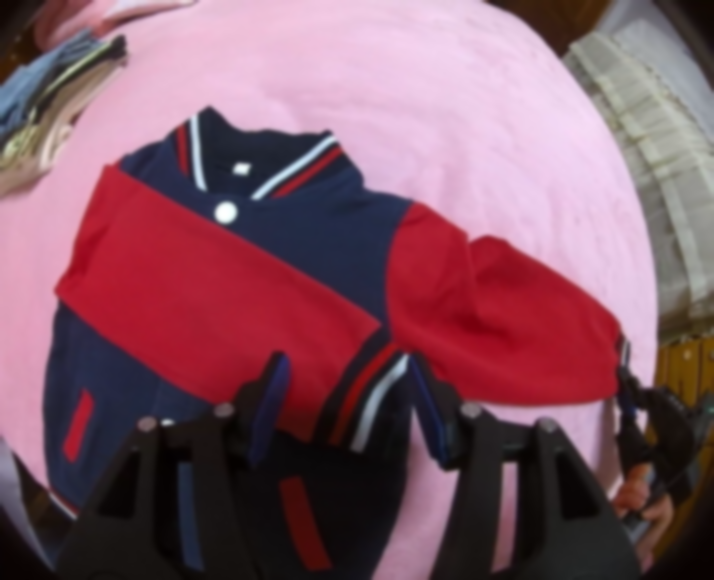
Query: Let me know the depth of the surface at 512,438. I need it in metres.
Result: Around 0.066m
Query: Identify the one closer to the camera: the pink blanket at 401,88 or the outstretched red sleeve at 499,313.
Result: The outstretched red sleeve
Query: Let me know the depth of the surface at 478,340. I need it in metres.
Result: Around 0.177m
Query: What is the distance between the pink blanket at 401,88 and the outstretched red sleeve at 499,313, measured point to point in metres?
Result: Around 0.281m
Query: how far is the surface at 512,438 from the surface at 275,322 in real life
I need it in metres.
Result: Around 0.141m
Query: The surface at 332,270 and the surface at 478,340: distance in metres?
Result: Around 0.115m
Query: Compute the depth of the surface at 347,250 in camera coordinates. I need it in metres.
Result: Around 0.184m
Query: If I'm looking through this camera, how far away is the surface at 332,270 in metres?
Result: Around 0.179m
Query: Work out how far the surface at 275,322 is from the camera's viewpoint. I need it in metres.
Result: Around 0.164m
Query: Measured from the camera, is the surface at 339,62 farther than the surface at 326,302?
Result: Yes
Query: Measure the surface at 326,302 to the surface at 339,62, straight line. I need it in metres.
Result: Around 0.322m
